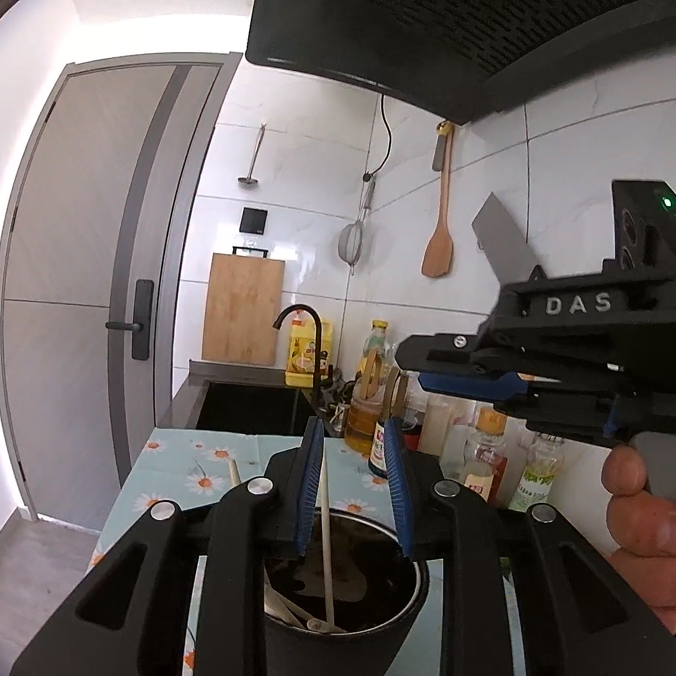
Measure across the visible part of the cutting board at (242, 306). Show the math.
Real size ≈ 36.2 cm
Opposite edges: (237, 362), (248, 256)
Apparent size = √((248 − 237)² + (362 − 256)²) = 107 px
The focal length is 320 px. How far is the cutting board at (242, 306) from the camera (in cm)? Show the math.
Distance from the camera = focal length × real size / apparent size = 320 × 36.2 / 107 = 108.3 cm
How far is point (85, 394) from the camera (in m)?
0.896
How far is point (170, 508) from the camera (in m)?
0.064
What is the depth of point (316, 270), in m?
1.117
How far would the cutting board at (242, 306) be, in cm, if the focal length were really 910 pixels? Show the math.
Distance from the camera = focal length × real size / apparent size = 910 × 36.2 / 107 = 307.9 cm
